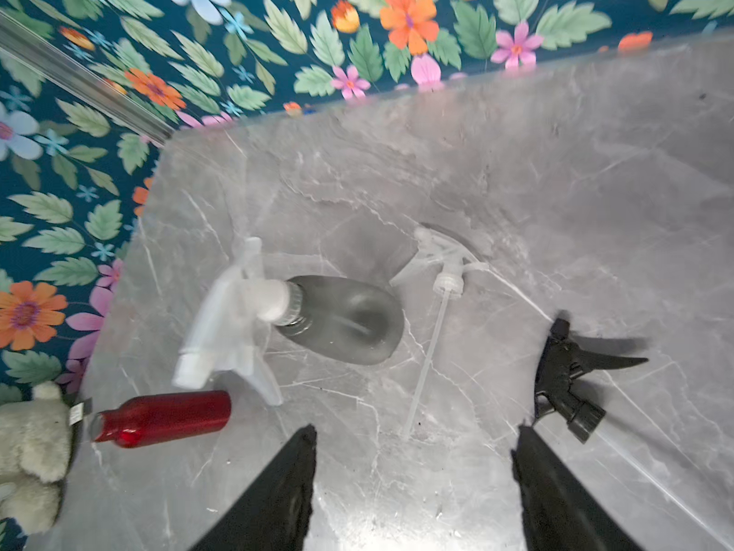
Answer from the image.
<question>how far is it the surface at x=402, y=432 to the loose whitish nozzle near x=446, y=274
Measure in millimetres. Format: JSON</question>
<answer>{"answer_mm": 160}</answer>
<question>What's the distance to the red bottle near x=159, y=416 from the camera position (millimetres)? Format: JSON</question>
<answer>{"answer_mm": 366}</answer>
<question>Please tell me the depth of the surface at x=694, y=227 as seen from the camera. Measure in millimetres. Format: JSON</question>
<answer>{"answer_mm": 240}</answer>
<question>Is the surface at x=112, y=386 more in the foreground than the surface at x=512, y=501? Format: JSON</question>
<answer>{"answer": false}</answer>
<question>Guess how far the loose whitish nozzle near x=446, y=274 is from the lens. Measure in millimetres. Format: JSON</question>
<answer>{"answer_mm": 322}</answer>
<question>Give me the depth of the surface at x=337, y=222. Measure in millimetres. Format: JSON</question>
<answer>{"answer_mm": 429}</answer>
